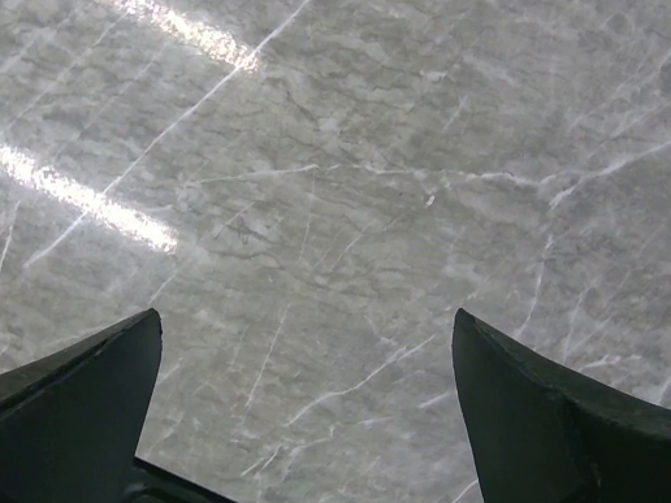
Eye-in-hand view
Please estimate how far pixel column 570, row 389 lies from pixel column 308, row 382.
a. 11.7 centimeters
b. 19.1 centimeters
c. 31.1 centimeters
c
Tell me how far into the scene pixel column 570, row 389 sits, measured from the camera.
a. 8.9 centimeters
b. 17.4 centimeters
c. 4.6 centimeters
a
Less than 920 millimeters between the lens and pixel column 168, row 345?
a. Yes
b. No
a
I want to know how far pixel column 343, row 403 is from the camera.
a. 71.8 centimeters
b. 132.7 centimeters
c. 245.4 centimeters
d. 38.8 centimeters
d
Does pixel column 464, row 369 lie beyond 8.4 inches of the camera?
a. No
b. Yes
a
